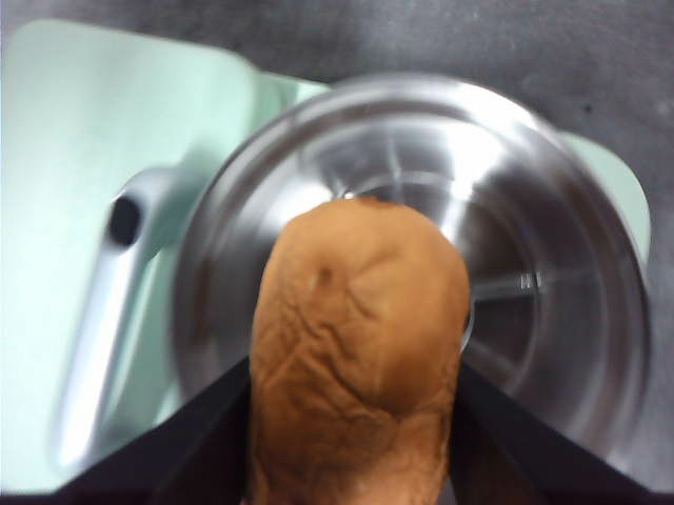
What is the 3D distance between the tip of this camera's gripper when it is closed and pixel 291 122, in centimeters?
7.7

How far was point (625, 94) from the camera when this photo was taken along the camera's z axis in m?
0.26

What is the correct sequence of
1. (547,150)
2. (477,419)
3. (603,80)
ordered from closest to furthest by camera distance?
(477,419) < (547,150) < (603,80)

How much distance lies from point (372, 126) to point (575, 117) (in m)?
0.17

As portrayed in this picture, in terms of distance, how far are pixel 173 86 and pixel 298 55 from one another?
4.30 inches

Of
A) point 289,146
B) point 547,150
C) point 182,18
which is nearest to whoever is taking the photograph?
point 547,150

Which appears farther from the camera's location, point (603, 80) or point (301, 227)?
point (603, 80)

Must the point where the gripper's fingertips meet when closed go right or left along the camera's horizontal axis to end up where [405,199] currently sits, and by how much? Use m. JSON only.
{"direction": "right", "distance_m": 0.019}

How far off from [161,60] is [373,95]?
0.14 m

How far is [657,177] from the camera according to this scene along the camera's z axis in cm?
25.1

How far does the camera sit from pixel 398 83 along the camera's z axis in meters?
0.14

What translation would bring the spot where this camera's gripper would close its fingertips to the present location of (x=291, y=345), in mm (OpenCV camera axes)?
(-12, -11, -30)

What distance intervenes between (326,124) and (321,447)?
0.320 ft

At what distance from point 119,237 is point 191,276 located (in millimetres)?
50

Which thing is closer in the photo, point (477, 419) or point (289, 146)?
point (477, 419)

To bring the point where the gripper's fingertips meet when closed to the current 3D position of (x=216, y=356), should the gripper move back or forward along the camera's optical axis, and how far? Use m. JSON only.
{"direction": "forward", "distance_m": 0.039}

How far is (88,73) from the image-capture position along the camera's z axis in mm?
238

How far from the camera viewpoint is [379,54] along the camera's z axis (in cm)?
29.3

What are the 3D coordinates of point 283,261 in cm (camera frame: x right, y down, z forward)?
(-1.3, 0.2, 10.1)

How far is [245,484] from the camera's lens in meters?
0.10

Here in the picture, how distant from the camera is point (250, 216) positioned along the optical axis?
0.519ft

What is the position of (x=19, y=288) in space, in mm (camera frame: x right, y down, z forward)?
(-170, 20, 248)

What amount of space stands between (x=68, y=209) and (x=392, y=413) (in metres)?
0.22

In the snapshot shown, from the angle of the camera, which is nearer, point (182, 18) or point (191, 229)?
point (191, 229)

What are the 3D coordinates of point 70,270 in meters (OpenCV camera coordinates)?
(-0.137, 0.010, 0.238)

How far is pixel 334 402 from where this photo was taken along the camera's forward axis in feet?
0.29

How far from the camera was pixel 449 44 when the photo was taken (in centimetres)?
28.2
